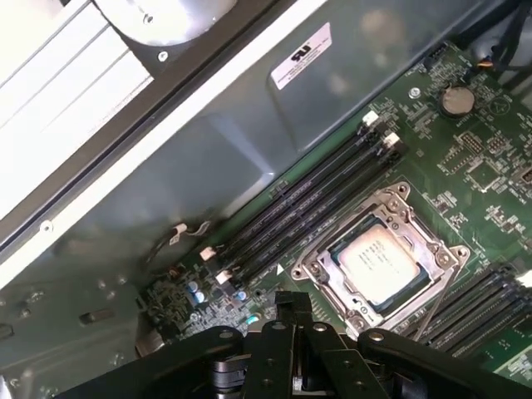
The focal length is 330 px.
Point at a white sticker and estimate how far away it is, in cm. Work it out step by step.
Position in the image: (320, 41)
Endpoints: (275, 82), (330, 32)
Size in pixels = √((330 - 275)² + (82 - 32)²) = 74 px
Physical size ≈ 3.0 cm
Depth = focal length · physical size / size in pixels = 330 · 3.0 / 74 = 13.4 cm
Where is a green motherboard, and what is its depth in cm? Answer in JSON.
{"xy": [466, 165], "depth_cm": 21.9}
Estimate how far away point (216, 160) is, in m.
0.17
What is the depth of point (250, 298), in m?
0.24
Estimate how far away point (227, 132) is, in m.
0.15
